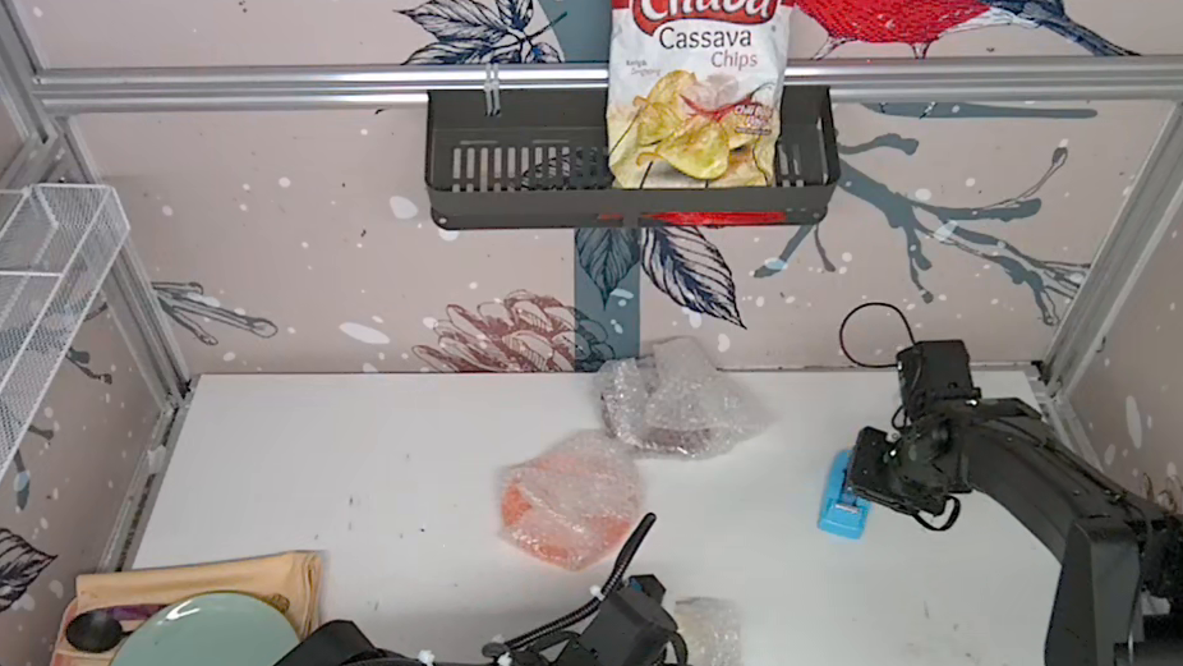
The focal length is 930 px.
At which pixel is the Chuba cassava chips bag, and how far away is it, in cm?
(696, 91), 87.3 cm
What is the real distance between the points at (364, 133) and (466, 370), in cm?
35.4
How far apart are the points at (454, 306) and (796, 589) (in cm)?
55.1
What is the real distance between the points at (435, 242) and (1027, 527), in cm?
74.1
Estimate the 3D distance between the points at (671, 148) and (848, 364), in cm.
27.2
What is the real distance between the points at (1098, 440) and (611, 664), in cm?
82.5
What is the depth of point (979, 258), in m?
1.148
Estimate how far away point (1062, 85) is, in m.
0.936
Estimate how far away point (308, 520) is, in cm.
108.8
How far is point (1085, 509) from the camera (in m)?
0.606
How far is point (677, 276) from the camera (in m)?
1.173
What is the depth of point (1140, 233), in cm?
107.7
